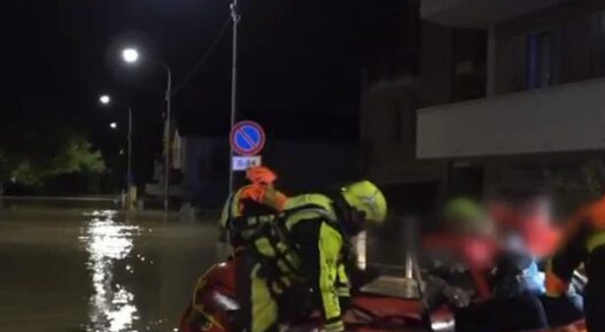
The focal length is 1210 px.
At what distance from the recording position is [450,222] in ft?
37.7

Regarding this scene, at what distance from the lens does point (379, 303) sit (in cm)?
1055

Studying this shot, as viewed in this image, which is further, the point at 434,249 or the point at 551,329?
the point at 434,249

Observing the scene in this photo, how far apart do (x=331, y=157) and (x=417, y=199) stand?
3641 cm

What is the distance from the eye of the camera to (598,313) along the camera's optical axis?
22.3ft

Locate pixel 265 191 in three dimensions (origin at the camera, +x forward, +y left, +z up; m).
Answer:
(11.64, 0.35, -0.24)

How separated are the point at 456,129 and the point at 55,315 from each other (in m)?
13.3

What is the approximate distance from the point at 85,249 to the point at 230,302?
17.0 meters

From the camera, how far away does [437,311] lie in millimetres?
9939

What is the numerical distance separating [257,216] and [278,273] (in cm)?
192

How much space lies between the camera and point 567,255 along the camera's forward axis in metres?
7.12

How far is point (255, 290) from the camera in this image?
9538mm

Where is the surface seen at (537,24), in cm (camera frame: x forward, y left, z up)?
(2506, -488, 294)

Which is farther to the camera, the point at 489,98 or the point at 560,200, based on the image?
the point at 489,98

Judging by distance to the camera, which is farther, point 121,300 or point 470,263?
point 121,300

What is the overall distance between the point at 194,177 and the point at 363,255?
2058 inches

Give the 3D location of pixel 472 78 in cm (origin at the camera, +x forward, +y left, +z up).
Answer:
(3257, -457, 235)

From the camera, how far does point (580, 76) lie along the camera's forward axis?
77.3ft

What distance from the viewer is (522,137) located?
23167 millimetres

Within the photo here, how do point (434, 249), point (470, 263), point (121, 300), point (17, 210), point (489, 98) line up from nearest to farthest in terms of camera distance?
point (470, 263)
point (434, 249)
point (121, 300)
point (489, 98)
point (17, 210)

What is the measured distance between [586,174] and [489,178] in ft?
30.8

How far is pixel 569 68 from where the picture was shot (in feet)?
78.4

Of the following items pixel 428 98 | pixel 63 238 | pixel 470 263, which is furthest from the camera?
pixel 428 98
